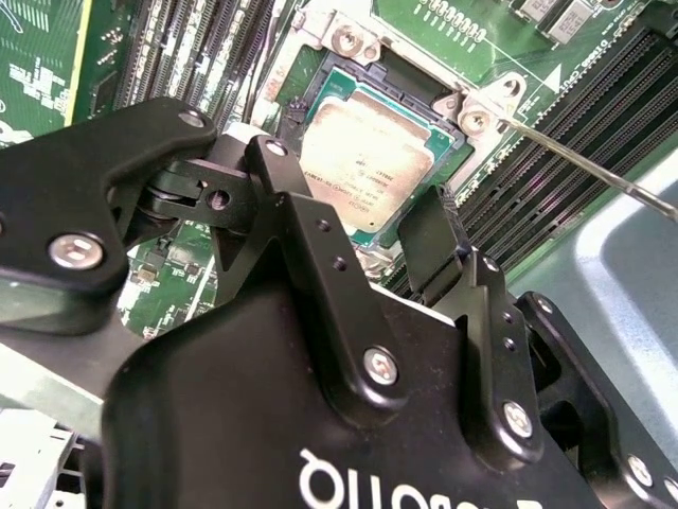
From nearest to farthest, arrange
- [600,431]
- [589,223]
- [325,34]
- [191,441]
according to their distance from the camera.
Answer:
[191,441], [600,431], [325,34], [589,223]

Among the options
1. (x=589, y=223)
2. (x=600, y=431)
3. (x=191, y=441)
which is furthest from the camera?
(x=589, y=223)

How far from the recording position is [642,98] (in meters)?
0.127

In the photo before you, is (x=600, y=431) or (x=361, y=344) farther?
(x=600, y=431)

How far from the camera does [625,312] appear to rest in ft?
0.455

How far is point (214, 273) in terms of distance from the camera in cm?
18.3

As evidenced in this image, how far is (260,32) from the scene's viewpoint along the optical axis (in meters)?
0.118

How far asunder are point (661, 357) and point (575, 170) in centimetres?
6.5

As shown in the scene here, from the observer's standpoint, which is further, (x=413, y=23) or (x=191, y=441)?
(x=413, y=23)

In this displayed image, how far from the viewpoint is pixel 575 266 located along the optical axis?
0.161 meters

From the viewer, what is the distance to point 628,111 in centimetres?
13.1

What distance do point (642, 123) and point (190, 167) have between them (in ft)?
0.454

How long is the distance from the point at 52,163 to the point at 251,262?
45 mm

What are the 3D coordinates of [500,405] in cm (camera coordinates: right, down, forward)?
(3.0, 2.8, 7.6)

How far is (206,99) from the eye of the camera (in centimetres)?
13.0

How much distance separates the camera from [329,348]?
0.068m

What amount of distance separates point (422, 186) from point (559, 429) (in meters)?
0.085

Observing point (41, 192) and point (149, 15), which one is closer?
point (41, 192)

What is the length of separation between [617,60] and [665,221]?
57mm

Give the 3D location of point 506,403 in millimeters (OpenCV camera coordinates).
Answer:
(32, 28, 78)

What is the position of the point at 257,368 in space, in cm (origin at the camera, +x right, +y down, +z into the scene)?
(-1.2, 1.8, 6.5)

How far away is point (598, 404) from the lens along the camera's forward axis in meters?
0.099

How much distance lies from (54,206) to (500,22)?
0.118 metres
